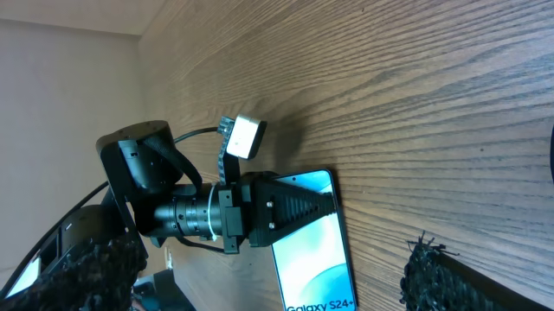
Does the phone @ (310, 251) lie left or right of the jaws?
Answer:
right
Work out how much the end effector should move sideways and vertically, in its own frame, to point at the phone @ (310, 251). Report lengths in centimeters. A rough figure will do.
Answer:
right 4, down 15
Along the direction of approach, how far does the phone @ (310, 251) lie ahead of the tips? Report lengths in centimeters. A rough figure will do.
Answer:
15
